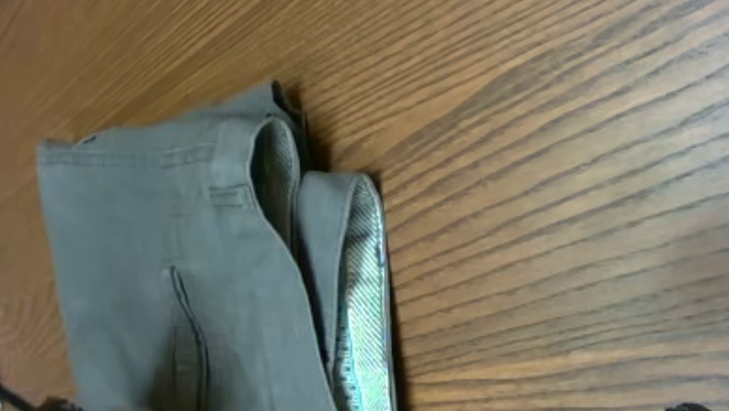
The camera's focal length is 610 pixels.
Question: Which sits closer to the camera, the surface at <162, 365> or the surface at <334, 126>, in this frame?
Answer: surface at <334, 126>

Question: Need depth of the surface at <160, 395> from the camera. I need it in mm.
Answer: 378

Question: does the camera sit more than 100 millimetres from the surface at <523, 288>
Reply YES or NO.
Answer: YES.

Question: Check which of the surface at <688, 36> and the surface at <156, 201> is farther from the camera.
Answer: surface at <156, 201>

